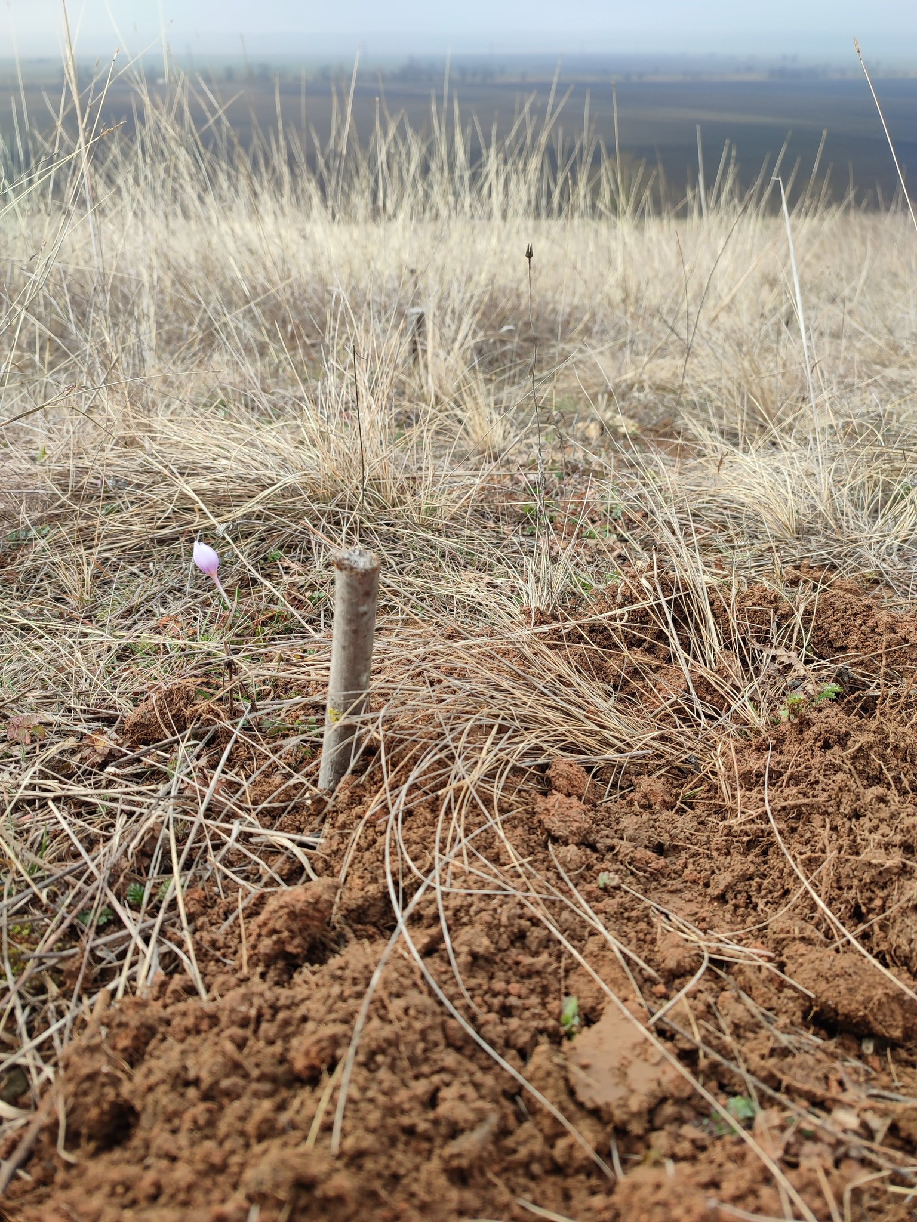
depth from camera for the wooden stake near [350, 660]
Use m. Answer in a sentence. The wooden stake near [350, 660] sits 0.659 m from the camera.
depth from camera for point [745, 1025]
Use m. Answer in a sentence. Point [745, 1025] sits 0.568 m from the camera.
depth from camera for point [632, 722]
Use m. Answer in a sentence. Point [632, 722] sits 0.787 m from the camera.
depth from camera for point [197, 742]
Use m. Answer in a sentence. Point [197, 742] sits 0.761 m from the camera.
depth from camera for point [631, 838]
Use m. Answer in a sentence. Point [631, 838] sits 0.692 m from the camera.
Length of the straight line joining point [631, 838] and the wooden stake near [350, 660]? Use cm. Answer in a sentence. The wooden stake near [350, 660] lies at a distance from point [631, 838] of about 23.4 cm.
